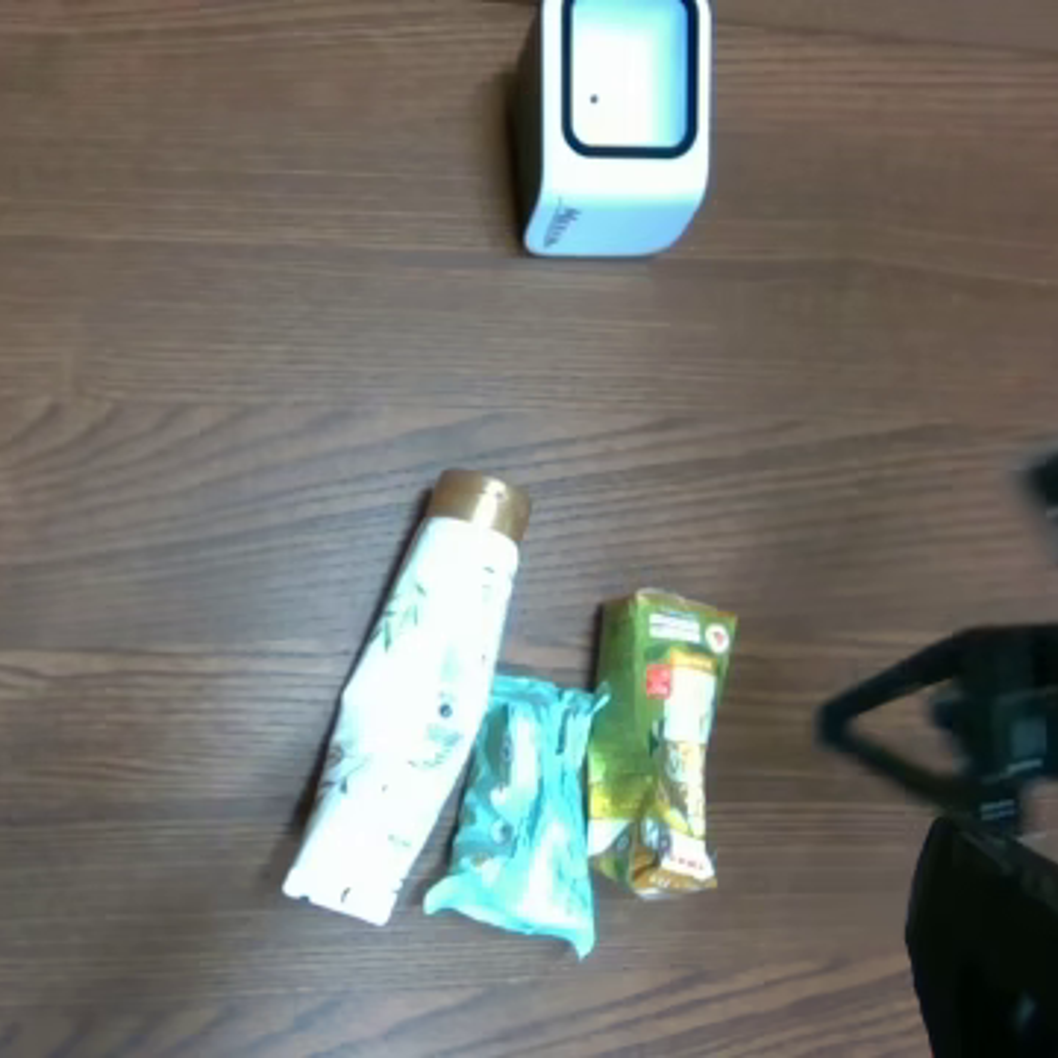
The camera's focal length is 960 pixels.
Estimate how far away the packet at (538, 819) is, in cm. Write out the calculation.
Real span ≈ 11.3 cm
Opposite edges: (507, 929), (575, 692)
Span in pixels = √((575 − 507)² + (929 − 692)²) = 247 px
Distance = focal length × real span ÷ span in pixels = 960 × 11.3 ÷ 247 = 43.9 cm
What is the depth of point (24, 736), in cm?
43.9
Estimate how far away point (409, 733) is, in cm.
42.9
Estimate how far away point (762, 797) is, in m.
0.487
